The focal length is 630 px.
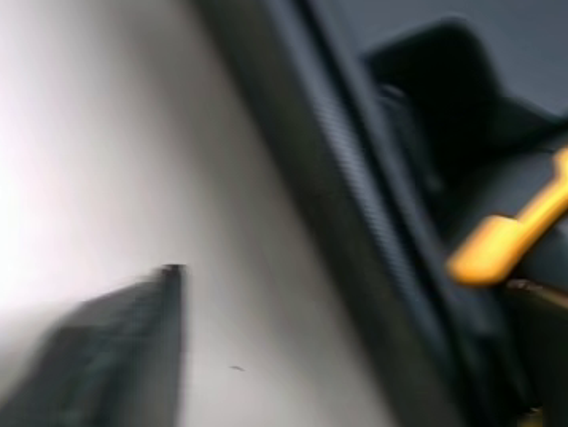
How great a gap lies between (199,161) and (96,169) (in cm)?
1.6

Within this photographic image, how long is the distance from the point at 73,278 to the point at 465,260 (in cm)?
5.6

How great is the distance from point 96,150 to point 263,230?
0.03 meters

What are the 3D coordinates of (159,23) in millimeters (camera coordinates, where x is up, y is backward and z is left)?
(30, -103, 19)

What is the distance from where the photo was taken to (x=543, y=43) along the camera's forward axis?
0.10 m

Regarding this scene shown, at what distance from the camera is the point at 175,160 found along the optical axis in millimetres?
101

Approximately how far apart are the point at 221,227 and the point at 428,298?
36 millimetres

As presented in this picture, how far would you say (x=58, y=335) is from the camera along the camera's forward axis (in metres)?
0.08

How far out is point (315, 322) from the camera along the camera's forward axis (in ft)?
0.35

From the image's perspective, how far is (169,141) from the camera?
0.333ft

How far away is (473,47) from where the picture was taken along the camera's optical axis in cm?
9.3

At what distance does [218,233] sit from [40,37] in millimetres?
39

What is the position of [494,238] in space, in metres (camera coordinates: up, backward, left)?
(-0.003, -0.087, -0.029)

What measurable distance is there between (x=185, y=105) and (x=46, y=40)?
22 mm

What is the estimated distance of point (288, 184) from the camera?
105mm

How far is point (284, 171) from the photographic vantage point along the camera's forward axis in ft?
0.34

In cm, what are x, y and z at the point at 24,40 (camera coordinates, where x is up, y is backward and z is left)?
(2.5, -9.7, 3.8)

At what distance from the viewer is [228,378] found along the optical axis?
0.10 meters
